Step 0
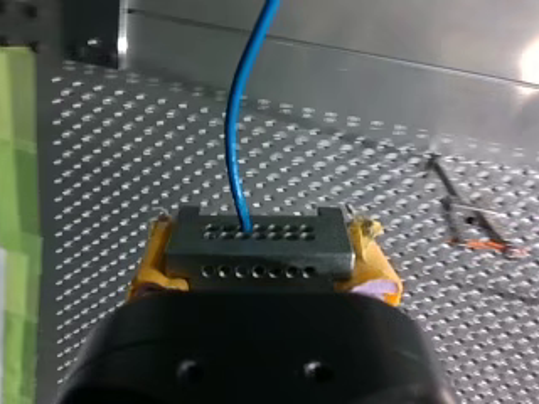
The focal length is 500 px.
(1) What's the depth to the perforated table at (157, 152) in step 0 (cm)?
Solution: 47.6 centimeters
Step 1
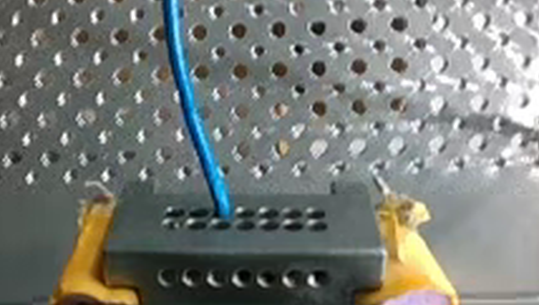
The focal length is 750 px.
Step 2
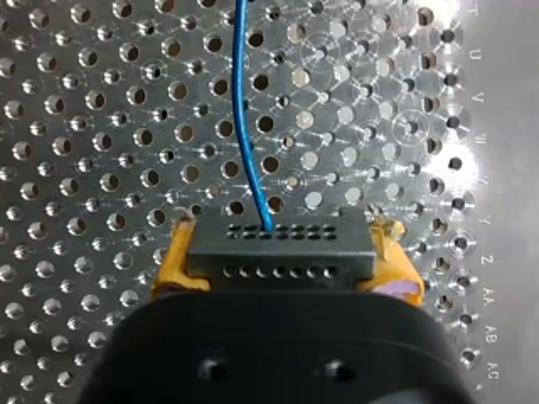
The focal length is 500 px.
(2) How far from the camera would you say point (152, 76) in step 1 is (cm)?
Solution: 38.5 centimeters
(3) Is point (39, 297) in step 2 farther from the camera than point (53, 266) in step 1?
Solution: no
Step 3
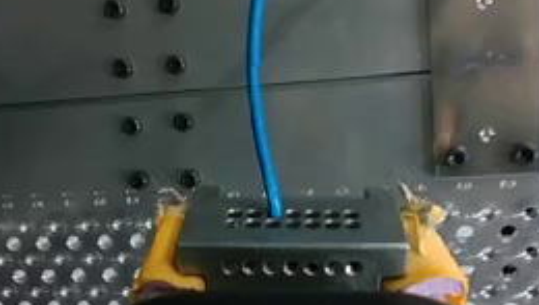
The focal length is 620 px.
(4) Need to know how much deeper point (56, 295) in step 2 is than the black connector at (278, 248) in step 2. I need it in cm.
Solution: 15.0 centimeters
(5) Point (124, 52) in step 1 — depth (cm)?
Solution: 38.3 centimeters
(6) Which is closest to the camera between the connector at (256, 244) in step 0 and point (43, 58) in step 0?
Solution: the connector at (256, 244) in step 0
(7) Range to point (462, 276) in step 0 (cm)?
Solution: 48.4 centimeters
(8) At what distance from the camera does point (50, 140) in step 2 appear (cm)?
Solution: 25.2 centimeters
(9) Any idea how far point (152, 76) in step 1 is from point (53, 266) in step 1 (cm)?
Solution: 11.4 centimeters
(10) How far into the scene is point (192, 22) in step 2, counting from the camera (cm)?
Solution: 24.4 centimeters
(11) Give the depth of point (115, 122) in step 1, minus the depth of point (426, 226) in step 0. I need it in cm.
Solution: -8.2 centimeters
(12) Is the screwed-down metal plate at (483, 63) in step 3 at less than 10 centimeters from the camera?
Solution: no
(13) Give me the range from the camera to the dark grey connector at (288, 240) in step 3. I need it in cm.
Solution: 11.3 centimeters
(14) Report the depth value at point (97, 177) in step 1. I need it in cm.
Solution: 39.2 centimeters
